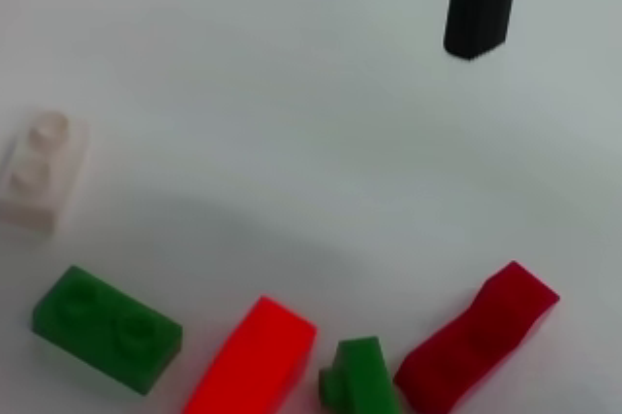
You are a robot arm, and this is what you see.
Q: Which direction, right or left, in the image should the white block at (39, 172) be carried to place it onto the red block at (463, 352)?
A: right
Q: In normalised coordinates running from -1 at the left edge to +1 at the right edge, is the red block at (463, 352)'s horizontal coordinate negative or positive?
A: positive
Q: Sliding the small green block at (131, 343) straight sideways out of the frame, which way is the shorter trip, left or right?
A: left
